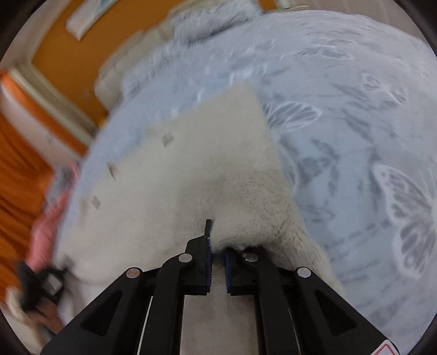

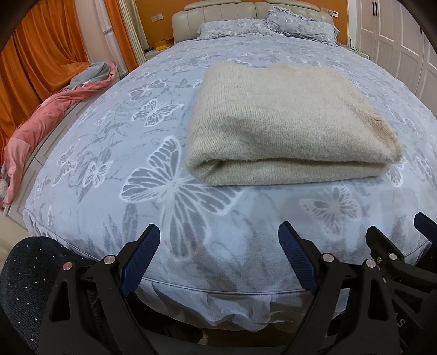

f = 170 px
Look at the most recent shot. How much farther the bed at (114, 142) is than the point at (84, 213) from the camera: 8.4 cm.
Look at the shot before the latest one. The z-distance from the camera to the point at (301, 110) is 14.4 cm.
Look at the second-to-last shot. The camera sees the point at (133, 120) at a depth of 50.7 cm.
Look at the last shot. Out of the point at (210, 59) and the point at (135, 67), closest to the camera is the point at (210, 59).
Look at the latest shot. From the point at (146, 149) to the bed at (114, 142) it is 9.5 cm.
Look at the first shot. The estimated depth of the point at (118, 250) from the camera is 17.7 cm.
